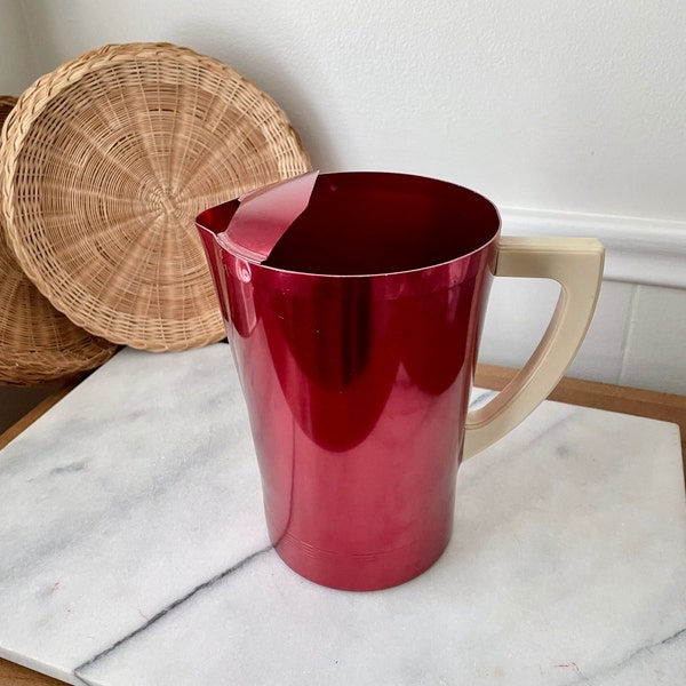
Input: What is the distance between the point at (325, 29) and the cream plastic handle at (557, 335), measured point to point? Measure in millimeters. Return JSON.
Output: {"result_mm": 309}
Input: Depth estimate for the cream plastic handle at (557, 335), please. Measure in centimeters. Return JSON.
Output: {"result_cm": 53.8}
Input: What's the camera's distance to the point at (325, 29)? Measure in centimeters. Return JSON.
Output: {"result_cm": 73.0}
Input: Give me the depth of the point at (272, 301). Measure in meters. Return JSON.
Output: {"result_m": 0.471}
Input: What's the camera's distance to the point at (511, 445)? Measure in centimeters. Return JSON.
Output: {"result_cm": 66.5}
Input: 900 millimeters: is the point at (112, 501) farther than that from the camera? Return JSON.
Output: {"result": false}
